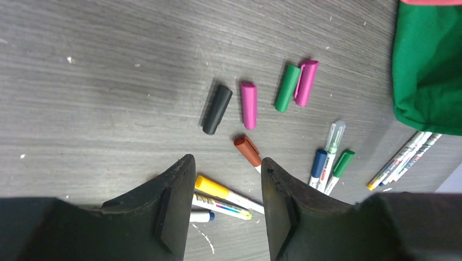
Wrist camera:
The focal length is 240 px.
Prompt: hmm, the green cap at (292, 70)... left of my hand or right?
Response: Easy: right.

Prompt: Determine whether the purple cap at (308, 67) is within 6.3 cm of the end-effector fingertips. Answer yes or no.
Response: no

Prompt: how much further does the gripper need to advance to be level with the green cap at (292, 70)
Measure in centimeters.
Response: Around 8.0 cm to go.

